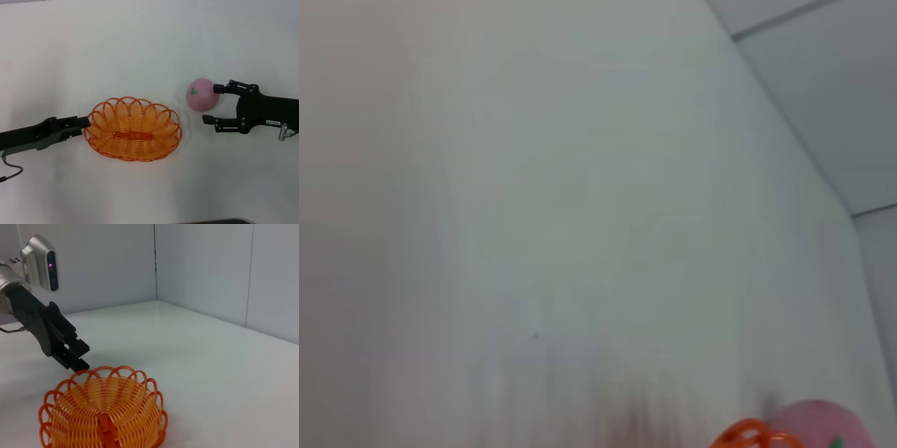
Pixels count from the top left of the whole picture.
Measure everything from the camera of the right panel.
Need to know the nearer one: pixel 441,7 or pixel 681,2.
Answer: pixel 441,7
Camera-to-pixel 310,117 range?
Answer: roughly 16.7cm
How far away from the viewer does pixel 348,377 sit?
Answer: roughly 15.6cm
